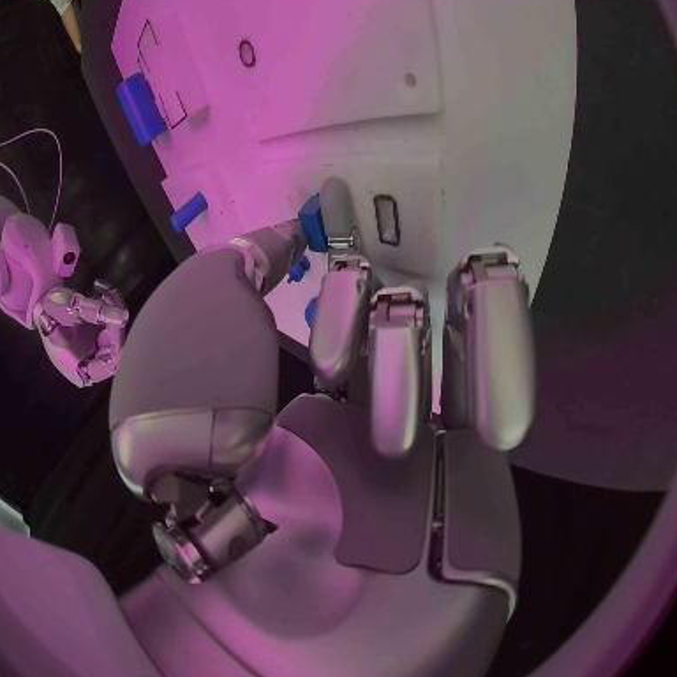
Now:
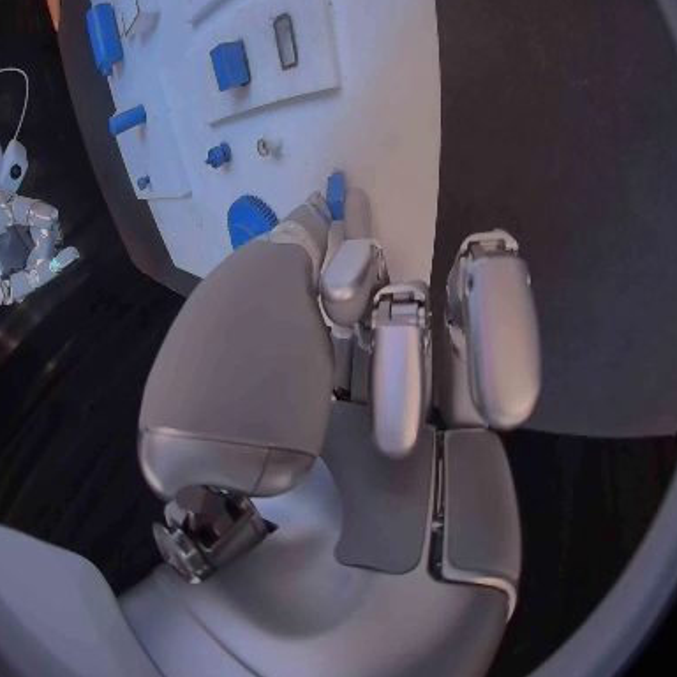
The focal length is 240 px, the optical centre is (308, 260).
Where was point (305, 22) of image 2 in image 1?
[413, 214]
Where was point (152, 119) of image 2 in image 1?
[216, 212]
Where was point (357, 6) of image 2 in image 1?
[471, 208]
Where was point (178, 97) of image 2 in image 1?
[247, 200]
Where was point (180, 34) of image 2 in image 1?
[243, 143]
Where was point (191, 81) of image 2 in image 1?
[262, 195]
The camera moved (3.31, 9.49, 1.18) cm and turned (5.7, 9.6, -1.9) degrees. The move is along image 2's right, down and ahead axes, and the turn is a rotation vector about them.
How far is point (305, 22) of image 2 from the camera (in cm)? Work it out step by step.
Same point in image 1: (413, 214)
Lens distortion: too large to triangulate
Depth by eye ≈ 10.3 cm
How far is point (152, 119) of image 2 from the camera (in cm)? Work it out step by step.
Same point in image 1: (216, 212)
Lens distortion: too large to triangulate
Depth by eye ≈ 19.9 cm
